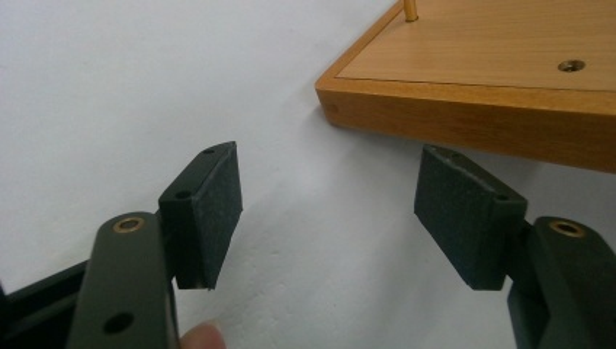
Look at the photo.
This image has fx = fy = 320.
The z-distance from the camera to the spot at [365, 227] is 12.7 centimetres.
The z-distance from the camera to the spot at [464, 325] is 11.3 centimetres.
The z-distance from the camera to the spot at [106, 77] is 14.9 centimetres.
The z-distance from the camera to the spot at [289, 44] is 17.0 centimetres.
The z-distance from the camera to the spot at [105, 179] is 12.6 centimetres.
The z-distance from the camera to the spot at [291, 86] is 15.7 centimetres.
